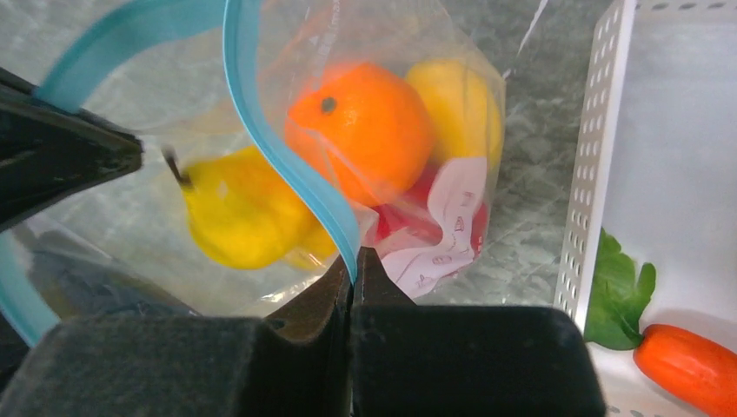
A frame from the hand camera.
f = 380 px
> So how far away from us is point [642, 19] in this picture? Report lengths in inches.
9.8 inches
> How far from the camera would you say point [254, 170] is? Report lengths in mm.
202 millimeters
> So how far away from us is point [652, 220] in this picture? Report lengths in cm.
26.4 centimeters
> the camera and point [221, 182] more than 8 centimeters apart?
Yes
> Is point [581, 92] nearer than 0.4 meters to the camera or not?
Yes
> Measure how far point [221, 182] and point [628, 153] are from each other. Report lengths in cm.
26.7 centimeters
